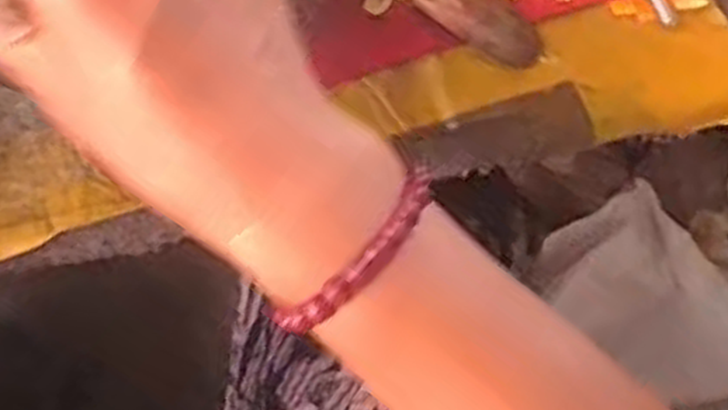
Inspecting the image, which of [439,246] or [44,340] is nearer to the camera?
[439,246]

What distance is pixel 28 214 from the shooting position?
0.35m

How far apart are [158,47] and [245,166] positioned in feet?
0.14

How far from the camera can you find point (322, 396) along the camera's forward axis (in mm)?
477

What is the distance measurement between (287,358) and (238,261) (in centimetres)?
22.3

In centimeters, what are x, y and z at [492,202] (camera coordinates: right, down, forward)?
(6.5, -0.1, 49.0)

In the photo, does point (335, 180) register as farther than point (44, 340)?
No

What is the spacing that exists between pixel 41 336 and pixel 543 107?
2.215 ft

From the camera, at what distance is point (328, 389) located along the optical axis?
1.562 feet

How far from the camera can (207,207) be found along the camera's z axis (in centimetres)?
27.1

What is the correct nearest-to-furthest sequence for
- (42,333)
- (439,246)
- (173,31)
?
1. (173,31)
2. (439,246)
3. (42,333)

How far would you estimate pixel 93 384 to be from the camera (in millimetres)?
928

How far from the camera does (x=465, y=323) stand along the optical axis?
28.6cm

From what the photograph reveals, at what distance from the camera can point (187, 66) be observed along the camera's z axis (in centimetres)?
25.9

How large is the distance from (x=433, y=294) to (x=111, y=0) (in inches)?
4.87

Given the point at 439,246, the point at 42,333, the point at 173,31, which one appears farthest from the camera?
the point at 42,333

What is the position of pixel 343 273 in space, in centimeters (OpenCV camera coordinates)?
(-0.6, 1.9, 26.9)

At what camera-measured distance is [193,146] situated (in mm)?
266

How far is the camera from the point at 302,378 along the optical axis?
0.48 meters

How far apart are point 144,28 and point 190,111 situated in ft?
0.09

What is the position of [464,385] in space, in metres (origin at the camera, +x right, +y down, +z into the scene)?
(0.030, 0.054, 0.290)

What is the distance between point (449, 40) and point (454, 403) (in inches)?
6.01

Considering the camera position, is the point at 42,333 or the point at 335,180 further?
the point at 42,333
